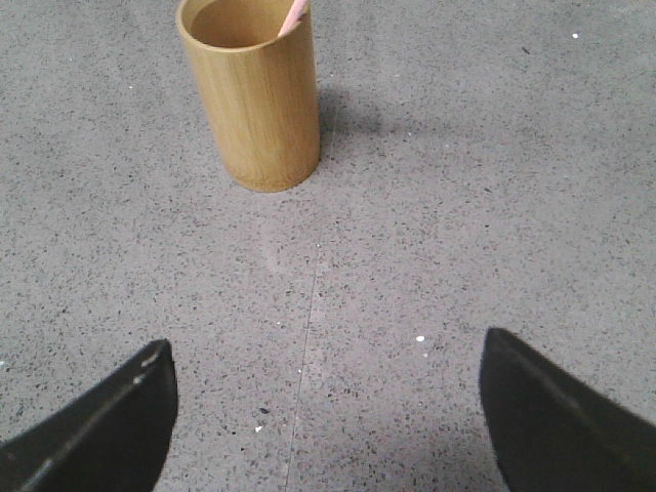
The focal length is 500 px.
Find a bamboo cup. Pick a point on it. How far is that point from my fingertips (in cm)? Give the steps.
Where the fingertips would meet: pixel (334, 371), depth ~ 11.7 cm
Bamboo cup: pixel (256, 79), depth ~ 29.4 cm
Ahead = object depth - fingertip depth = 29.4 - 11.7 = 17.7 cm
Right of the fingertips ~ -4.4 cm
Down from the fingertips ~ -12.3 cm
Distance = sqrt(ahead**2 + right**2 + down**2) = sqrt(17.7**2 + (-4.4)**2 + (-12.3)**2) = 22.0 cm
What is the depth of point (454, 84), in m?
0.448
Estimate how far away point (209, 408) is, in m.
0.302
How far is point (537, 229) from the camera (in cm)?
35.9
